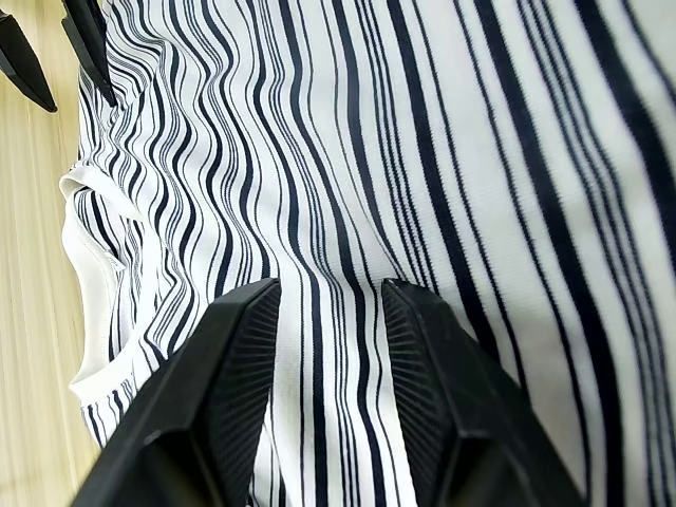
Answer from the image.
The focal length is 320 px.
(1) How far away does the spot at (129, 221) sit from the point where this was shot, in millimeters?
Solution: It's 195 mm away.
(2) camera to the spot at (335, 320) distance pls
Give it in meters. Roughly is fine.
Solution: It's about 0.12 m away.
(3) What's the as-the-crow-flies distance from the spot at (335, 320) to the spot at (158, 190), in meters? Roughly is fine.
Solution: I get 0.13 m.
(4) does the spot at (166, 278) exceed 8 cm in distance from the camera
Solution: yep
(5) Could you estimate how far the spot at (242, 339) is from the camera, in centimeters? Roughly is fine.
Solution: Maybe 7 cm.
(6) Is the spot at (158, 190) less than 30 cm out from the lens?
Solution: yep
